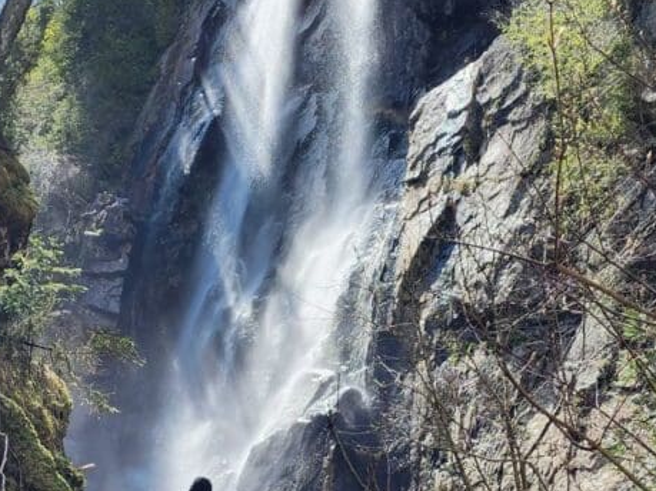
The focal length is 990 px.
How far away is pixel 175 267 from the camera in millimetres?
22186

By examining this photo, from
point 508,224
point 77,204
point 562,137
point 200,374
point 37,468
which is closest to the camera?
point 562,137

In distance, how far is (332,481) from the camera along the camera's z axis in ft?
43.5

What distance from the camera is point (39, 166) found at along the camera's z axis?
26.2m

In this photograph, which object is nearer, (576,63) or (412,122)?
(576,63)

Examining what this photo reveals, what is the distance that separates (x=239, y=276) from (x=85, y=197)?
7.59 m

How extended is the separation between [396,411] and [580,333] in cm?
227

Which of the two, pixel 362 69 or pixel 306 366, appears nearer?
pixel 306 366

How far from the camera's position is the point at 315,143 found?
19850mm

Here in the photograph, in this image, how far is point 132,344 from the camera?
12.1 meters

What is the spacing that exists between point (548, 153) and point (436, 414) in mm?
8362

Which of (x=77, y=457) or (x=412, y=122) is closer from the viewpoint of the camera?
(x=412, y=122)

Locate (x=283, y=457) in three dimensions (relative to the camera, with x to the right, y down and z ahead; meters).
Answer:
(-0.63, 3.03, 14.03)

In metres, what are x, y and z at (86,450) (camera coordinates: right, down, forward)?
(-5.32, 4.52, 21.65)

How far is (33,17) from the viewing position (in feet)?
79.4

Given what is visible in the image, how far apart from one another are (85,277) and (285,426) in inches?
458

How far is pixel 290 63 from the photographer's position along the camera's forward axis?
21.3 metres

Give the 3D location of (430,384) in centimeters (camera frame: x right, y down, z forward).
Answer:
(30, 41, 287)

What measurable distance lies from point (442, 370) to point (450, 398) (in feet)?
22.4

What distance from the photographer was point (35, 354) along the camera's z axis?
10284 mm

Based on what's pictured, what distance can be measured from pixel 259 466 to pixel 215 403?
4.37 meters

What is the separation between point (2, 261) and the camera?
37.9 ft

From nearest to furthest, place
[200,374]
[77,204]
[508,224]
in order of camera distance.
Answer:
[508,224]
[200,374]
[77,204]
